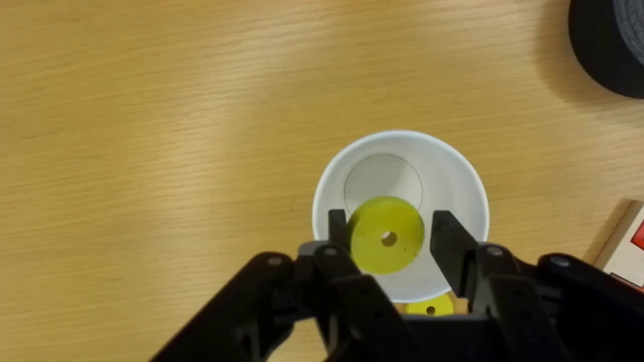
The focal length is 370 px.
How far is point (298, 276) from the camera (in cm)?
11.9
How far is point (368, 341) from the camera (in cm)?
7.8
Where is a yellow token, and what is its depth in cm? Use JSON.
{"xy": [382, 259], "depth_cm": 17.7}
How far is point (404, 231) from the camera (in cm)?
17.1
